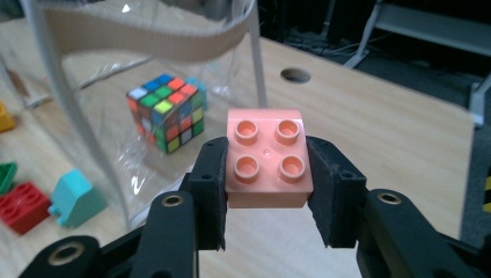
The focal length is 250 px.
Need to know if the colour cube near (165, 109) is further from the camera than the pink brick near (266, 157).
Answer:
yes
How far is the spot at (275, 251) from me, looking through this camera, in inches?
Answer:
8.2 inches
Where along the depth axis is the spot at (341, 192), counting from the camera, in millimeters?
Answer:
71 millimeters
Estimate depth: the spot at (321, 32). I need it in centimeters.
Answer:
207.0 centimeters
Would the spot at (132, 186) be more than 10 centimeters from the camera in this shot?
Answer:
yes
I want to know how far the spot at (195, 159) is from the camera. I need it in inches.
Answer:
10.8 inches
